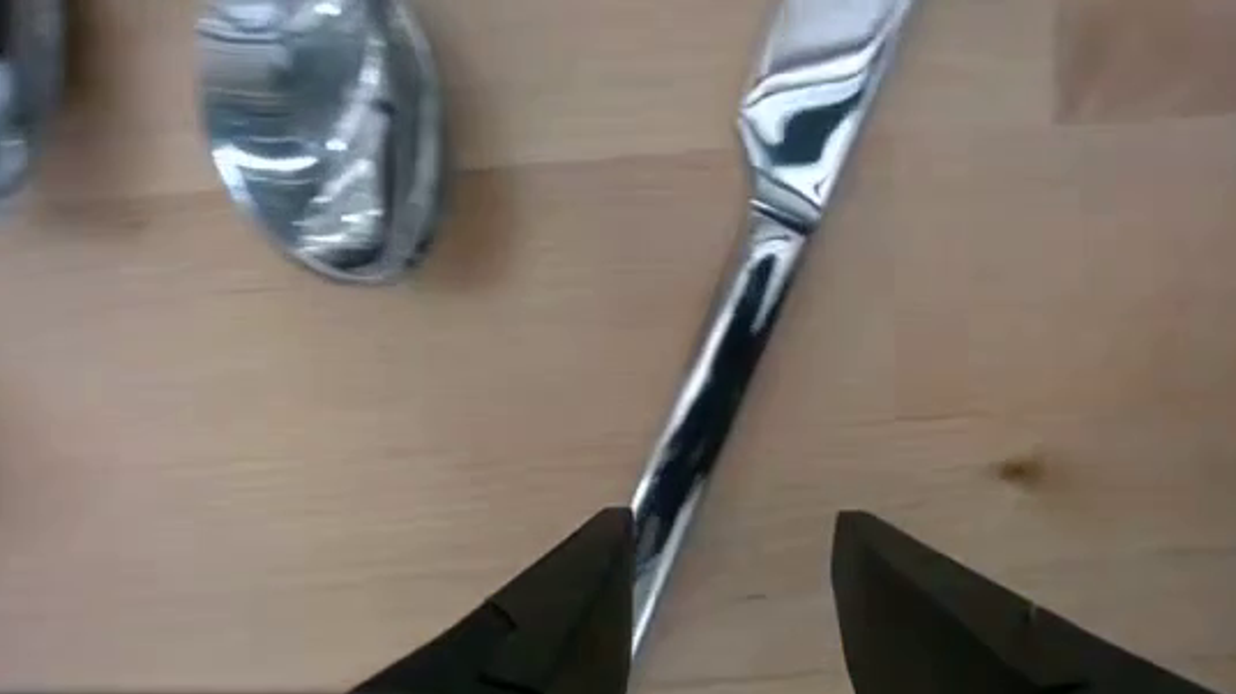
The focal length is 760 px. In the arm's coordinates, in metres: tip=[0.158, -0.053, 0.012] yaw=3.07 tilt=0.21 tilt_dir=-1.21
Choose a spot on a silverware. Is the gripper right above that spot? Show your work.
Silverware: at (321, 93)
Going straight down, the gripper lands at: (740, 498)
Error right in the picture: about -0.064 m
Error up in the picture: about 0.066 m
Picture right, in the arm's axes = (cos(yaw), sin(yaw)) = (cos(3.07), sin(3.07)) = (-0.997, 0.072)
Picture up, in the arm's axes = (-sin(yaw), cos(yaw)) = (-0.072, -0.997)
Move = error right * picture right + error up * picture up = -0.064 * (-0.997, 0.072) + 0.066 * (-0.072, -0.997) = (0.059, -0.070) m
New position = tip + move = (0.158, -0.053) + (0.059, -0.070) = (0.217, -0.123) m
Length of the move = sqrt(0.059^2 + (-0.070)^2) = 0.092 m
Lined up (within 0.02 m)? 0.092 >= 0.02, so no
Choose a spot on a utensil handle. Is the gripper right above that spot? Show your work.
Utensil handle: at (769, 257)
Going straight down, the gripper lands at: (740, 498)
Error right in the picture: about 0.004 m
Error up in the picture: about 0.041 m
Picture right, in the arm's axes = (cos(yaw), sin(yaw)) = (cos(3.07), sin(3.07)) = (-0.997, 0.072)
Picture up, in the arm's axes = (-sin(yaw), cos(yaw)) = (-0.072, -0.997)
Move = error right * picture right + error up * picture up = 0.004 * (-0.997, 0.072) + 0.041 * (-0.072, -0.997) = (-0.007, -0.041) m
New position = tip + move = (0.158, -0.053) + (-0.007, -0.041) = (0.151, -0.094) m
Length of the move = sqrt((-0.007)^2 + (-0.041)^2) = 0.042 m
Lined up (within 0.02 m)? 0.042 >= 0.02, so no
